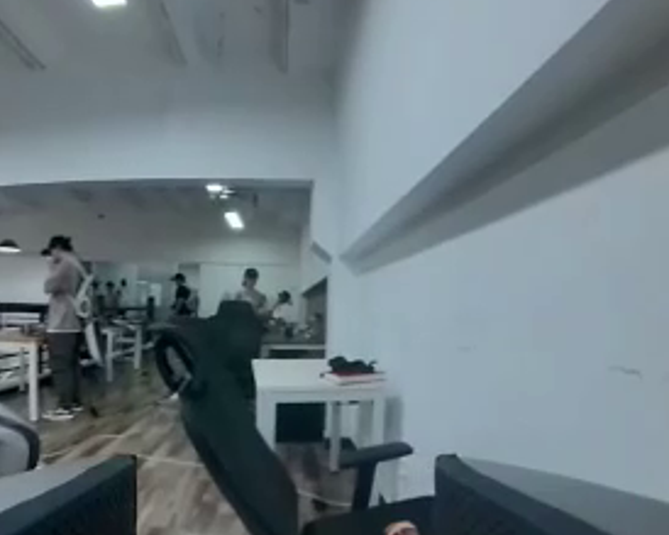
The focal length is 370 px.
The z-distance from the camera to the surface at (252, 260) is 4.09 meters.
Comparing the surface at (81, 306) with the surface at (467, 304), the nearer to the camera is the surface at (467, 304).
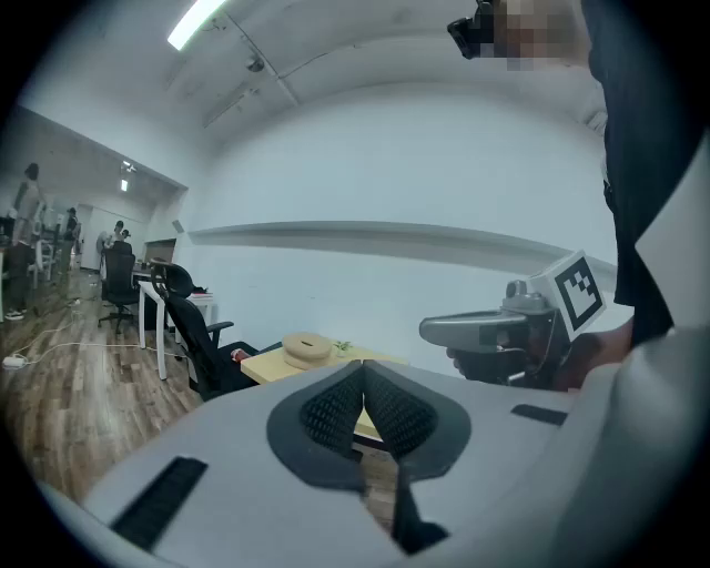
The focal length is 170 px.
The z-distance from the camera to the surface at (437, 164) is 0.84 meters.
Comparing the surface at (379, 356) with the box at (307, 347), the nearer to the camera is the box at (307, 347).
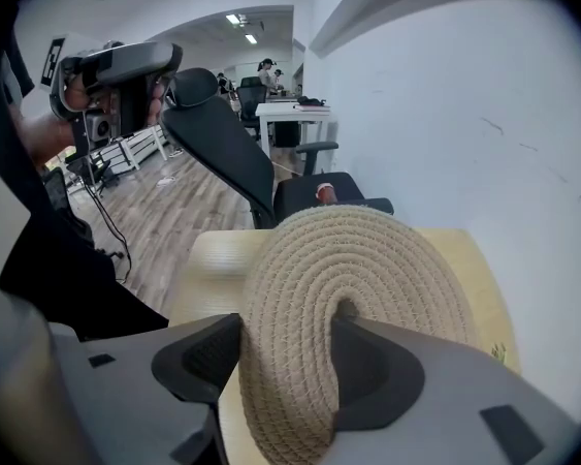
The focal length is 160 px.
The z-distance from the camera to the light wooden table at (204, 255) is 0.24 meters.
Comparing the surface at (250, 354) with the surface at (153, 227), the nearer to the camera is the surface at (250, 354).
